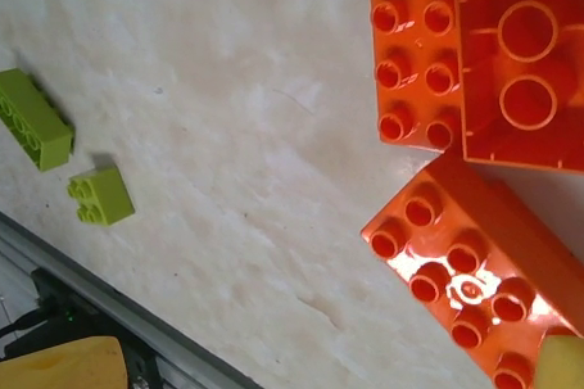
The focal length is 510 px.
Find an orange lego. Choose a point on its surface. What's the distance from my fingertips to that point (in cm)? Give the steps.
Where the fingertips would meet: at (330, 361), depth ≈ 9.3 cm
Orange lego: at (499, 281), depth ≈ 12.7 cm
Ahead = object depth − fingertip depth = 12.7 − 9.3 = 3.4 cm
Right of the fingertips ≈ 4.3 cm
Down from the fingertips ≈ -0.7 cm
Distance = √(ahead² + right² + down²) = √(3.4² + 4.3² + (-0.7)²) = 5.5 cm
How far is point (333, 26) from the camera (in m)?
0.17
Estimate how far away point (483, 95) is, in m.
0.12
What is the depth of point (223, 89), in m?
0.22
